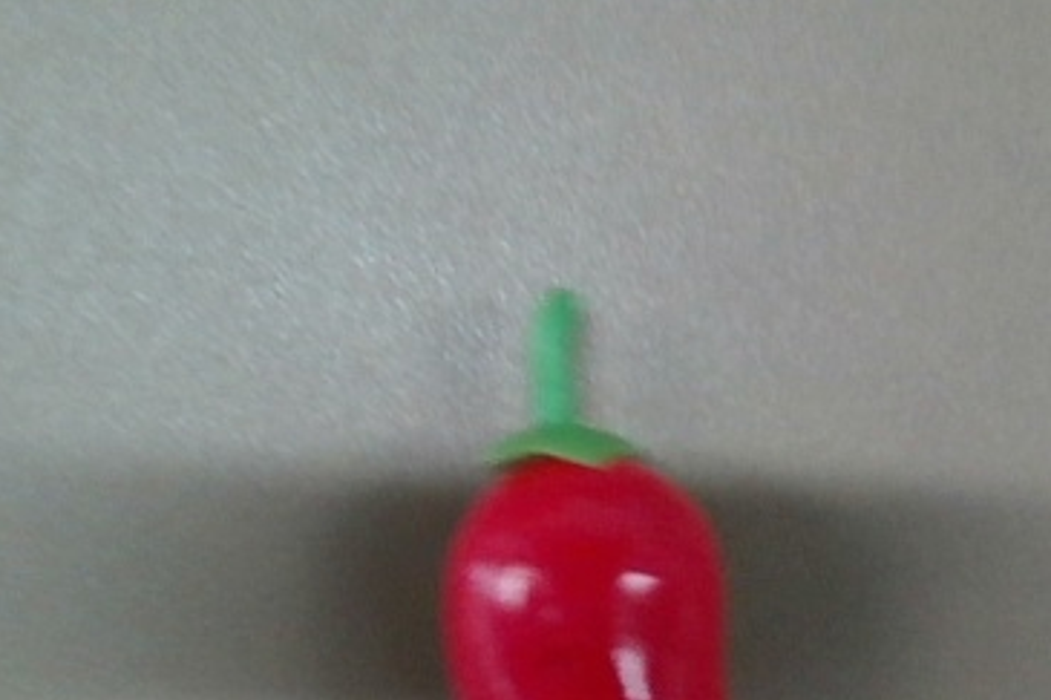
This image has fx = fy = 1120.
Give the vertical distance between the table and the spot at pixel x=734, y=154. Its height is 0.0 cm.
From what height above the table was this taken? The camera is at 14.6 cm.
